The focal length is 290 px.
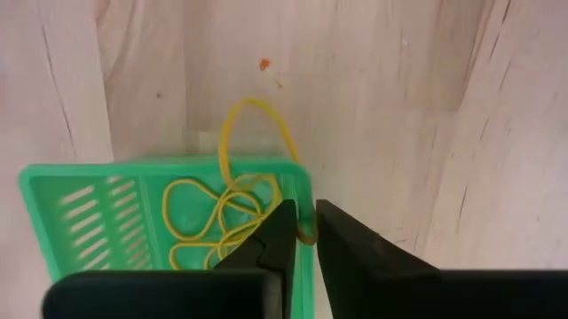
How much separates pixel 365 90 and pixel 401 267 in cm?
10.2

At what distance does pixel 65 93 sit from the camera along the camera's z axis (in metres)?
0.161

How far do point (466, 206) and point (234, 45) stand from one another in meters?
0.149

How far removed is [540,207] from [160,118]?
8.25 inches

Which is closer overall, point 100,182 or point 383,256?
point 383,256

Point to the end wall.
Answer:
[301,181]

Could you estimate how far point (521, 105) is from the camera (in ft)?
0.451

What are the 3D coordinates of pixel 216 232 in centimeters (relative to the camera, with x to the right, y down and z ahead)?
(-3.9, 4.2, 17.2)

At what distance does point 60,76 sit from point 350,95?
0.518 feet

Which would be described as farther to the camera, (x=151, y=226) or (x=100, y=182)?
(x=151, y=226)

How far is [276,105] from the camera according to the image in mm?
150

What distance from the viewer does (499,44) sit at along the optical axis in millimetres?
131

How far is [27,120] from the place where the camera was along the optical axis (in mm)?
169

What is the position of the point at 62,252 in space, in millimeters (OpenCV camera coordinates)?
(-104, 42, 135)

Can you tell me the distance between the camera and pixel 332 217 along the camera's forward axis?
3.52 inches

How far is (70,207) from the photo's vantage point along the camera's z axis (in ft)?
0.453

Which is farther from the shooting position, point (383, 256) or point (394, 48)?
point (394, 48)

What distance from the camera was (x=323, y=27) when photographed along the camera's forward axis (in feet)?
0.449
